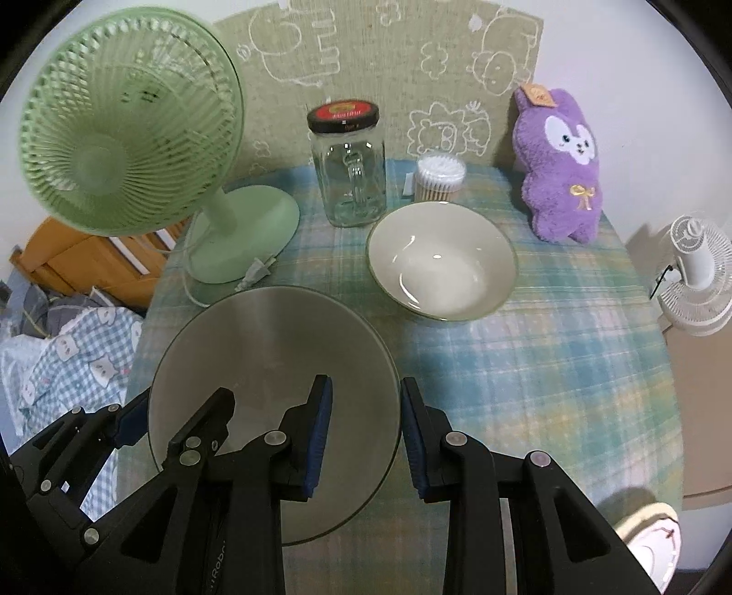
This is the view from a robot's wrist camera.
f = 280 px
Guess how far the bowl seen at 442,261 is from the lens.
Answer:
About 10.2 inches.
i need the depth for the spot at pixel 303,116
Answer:
About 12.4 inches.
How much distance separates the camera from the spot at pixel 298,180?
Answer:
About 15.1 inches.
How do the spot at pixel 244,353 and the spot at pixel 130,291 compare, which is closer to the camera?
Answer:
The spot at pixel 244,353.
Now determine: the spot at pixel 192,111 or the spot at pixel 362,243, which is farther from the camera?
Answer:
The spot at pixel 362,243.
Next, the distance between the spot at pixel 244,353 and the spot at pixel 192,111.
Answer:
About 6.2 inches.
How far away from the viewer does the spot at pixel 230,474 sit?
Answer:
About 2.5 inches.
Find the real distance, not the image one, between the bowl seen at 442,261 and the spot at pixel 298,180.
Answer:
About 10.2 inches.
